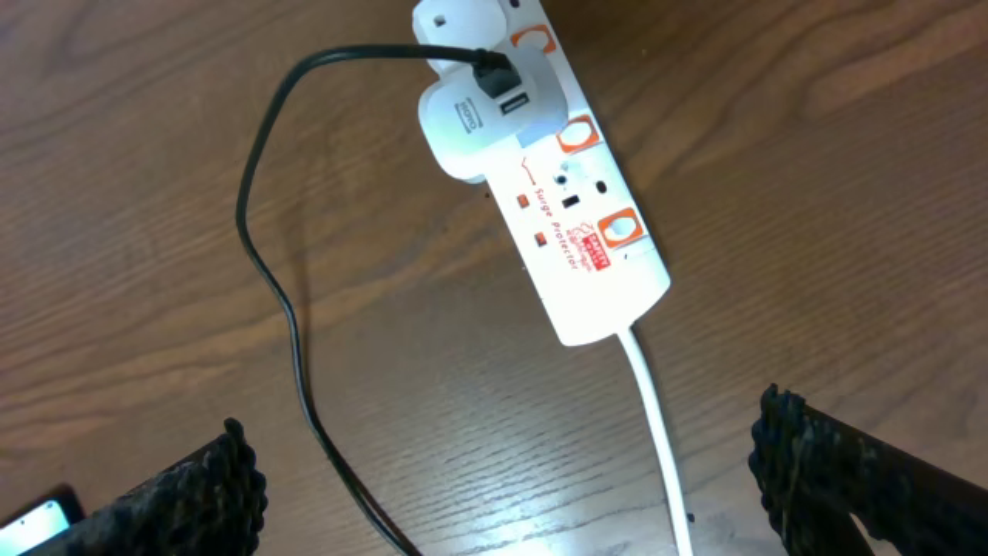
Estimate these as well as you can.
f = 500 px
Q: How far is the phone from the tool's pointing line, up or down, in the wrist camera image, in cm? Round it.
A: 22 down
Q: What's the sideways correction so the jaws line up with the phone, in cm? Round it.
A: 30 left
Q: Give the along-axis distance from the fingertip plane to the phone. In cm, please. Round it. Leave out the unit.
A: 17
